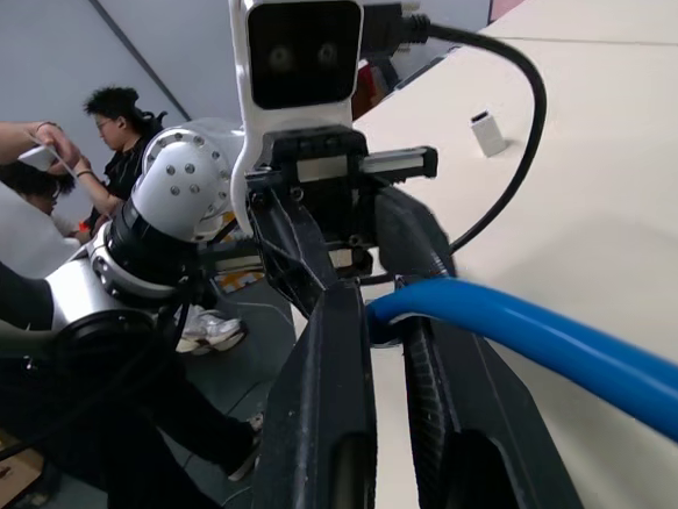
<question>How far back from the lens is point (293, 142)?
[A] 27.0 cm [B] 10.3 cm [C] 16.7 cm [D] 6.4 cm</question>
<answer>C</answer>
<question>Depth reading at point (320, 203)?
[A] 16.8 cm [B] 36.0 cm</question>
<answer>A</answer>
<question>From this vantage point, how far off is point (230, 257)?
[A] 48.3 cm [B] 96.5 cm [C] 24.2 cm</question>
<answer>C</answer>
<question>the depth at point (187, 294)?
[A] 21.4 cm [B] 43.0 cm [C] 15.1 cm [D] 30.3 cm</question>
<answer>D</answer>
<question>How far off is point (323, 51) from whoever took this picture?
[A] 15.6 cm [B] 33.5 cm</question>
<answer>A</answer>
